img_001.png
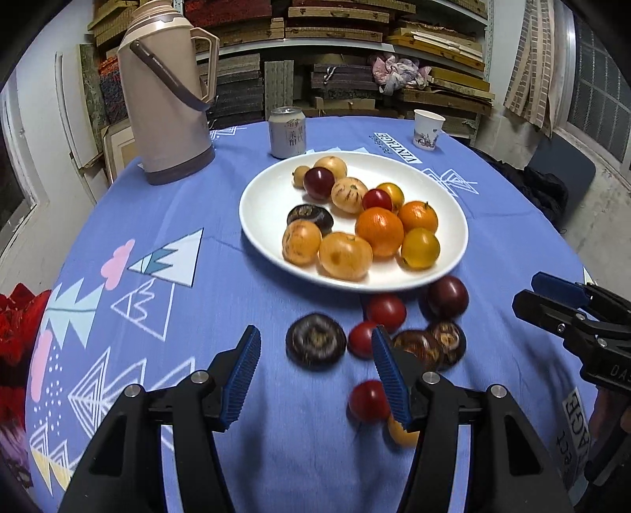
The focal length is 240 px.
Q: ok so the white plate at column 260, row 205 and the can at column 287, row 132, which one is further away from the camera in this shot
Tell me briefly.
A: The can.
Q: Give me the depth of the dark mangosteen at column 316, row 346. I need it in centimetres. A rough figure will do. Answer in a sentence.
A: The depth is 16 centimetres.
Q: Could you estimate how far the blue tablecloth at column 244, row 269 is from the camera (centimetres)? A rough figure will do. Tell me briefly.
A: Around 23 centimetres.
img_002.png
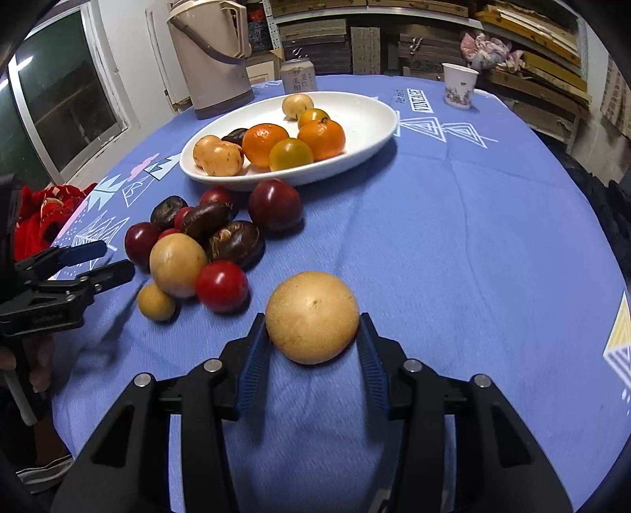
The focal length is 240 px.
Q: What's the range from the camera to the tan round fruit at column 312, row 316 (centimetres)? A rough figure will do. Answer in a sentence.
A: I'd say 10 centimetres.
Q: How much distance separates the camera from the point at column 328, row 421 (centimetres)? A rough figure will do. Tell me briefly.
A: Roughly 10 centimetres.
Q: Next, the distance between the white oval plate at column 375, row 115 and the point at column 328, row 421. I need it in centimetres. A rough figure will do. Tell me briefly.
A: Best guess: 31 centimetres.
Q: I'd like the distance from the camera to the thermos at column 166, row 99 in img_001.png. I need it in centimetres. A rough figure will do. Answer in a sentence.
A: I'd estimate 27 centimetres.
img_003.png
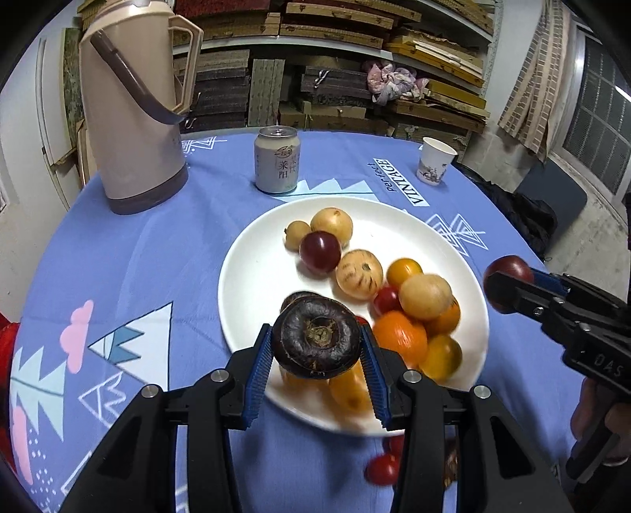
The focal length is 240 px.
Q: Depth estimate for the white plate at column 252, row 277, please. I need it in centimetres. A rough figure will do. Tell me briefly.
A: Close to 22 centimetres.
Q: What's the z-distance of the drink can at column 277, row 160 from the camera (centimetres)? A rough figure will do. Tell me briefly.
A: Around 30 centimetres.
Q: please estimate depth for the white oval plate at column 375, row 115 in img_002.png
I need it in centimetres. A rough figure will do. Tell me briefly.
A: Approximately 26 centimetres.
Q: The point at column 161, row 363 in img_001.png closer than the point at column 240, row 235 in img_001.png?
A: Yes
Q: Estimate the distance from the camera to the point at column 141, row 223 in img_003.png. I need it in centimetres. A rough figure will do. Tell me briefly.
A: 27 centimetres, roughly.
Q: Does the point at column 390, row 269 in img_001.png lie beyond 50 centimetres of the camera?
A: No
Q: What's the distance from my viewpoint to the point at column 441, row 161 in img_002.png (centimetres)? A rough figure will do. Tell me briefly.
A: 21 centimetres or so.
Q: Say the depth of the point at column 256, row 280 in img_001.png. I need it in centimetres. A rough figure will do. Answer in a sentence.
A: That's 23 centimetres.
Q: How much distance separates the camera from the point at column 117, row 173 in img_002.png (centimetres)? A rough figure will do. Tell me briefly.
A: Depth: 37 centimetres.
